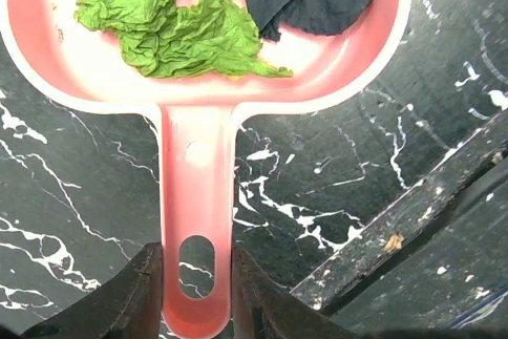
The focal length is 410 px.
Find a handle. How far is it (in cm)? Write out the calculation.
Location: (196, 140)
Opposite edges: (162, 223), (231, 223)
Size in the image = 231 - 162 = 69 px
Real size ≈ 2.3 cm
Depth = focal length * real size / size in the image = 410 * 2.3 / 69 = 13.7 cm
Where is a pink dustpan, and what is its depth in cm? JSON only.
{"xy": [73, 64], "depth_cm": 16.9}
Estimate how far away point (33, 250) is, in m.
0.264
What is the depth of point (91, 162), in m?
0.234
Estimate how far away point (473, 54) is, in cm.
19.6
